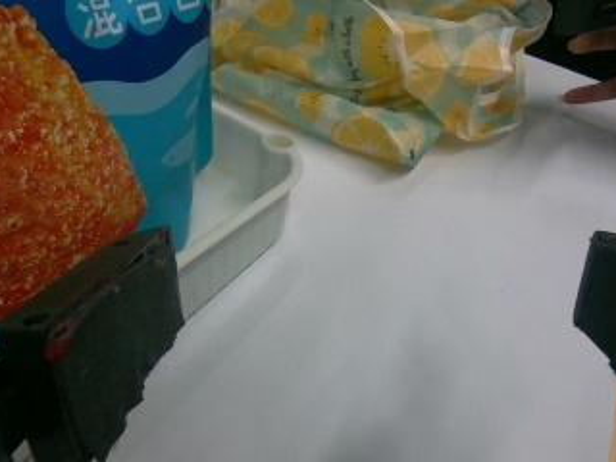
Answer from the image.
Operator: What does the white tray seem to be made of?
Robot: It seems to be made of plastic.
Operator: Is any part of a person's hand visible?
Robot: Yes, at the upper right
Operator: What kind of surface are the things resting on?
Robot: A smooth white tabletop
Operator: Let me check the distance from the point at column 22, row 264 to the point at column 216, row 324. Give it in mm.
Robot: 67 millimetres
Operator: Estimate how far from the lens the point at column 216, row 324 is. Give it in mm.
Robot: 164 millimetres
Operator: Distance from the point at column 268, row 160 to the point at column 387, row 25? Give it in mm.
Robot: 102 millimetres
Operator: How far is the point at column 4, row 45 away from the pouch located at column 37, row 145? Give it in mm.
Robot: 23 millimetres
